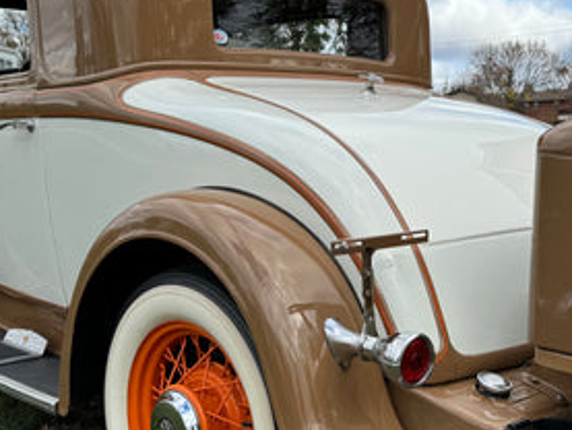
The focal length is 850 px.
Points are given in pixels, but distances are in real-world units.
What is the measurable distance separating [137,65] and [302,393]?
1.51 m

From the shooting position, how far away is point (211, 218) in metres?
2.32

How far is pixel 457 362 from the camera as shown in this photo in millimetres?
2177

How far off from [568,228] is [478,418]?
499 mm

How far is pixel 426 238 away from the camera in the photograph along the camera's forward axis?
7.07ft

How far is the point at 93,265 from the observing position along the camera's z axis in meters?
2.65

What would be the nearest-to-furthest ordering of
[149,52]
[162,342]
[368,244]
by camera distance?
[368,244] → [162,342] → [149,52]

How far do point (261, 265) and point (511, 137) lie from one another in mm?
1139

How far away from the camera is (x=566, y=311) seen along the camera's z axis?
6.50 feet

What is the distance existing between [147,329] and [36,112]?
1187 millimetres

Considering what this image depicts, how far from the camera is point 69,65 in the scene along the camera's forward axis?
320 cm

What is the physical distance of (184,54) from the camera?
3153 millimetres

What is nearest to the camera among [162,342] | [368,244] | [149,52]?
[368,244]

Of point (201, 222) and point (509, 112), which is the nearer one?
point (201, 222)

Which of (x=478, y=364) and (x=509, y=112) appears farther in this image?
(x=509, y=112)

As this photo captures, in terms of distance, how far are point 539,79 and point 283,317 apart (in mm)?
53792

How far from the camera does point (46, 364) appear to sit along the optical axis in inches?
127

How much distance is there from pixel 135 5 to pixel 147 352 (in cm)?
127

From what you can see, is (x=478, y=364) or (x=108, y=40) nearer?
(x=478, y=364)

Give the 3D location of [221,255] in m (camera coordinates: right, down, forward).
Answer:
(-0.17, 0.11, 2.22)

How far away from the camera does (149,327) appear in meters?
2.54

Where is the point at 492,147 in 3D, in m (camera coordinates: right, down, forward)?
(0.66, -0.21, 2.74)

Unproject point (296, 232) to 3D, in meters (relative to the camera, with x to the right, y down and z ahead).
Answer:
(0.03, 0.05, 2.30)
